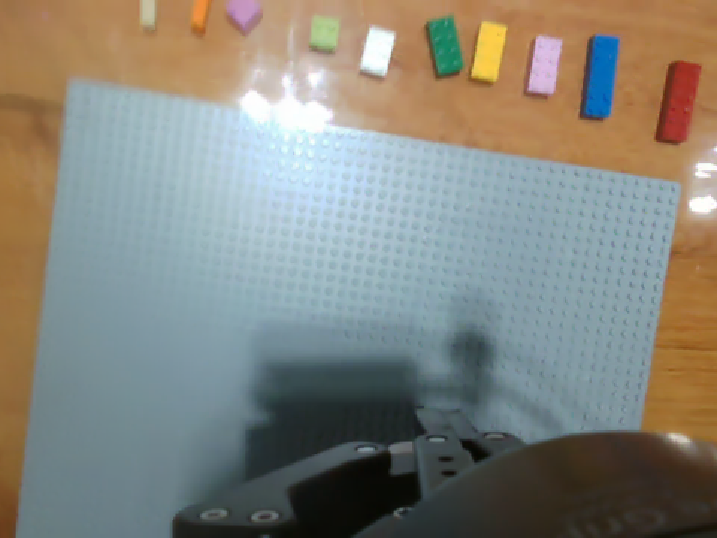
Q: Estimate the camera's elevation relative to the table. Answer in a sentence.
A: The camera is at 42.0 centimetres.
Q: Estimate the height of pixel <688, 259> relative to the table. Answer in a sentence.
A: It's 0.0 centimetres up.
